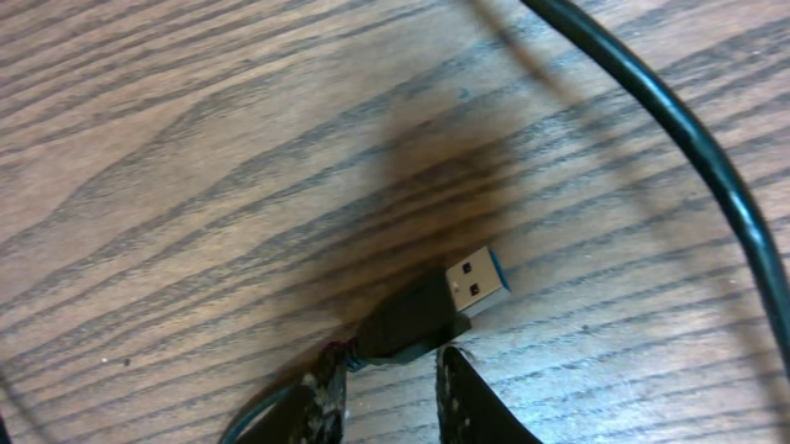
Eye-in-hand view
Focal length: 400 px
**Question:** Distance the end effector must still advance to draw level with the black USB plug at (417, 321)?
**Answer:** 0.7 cm.

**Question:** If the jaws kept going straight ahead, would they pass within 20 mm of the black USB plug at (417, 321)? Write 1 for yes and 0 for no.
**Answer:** 1

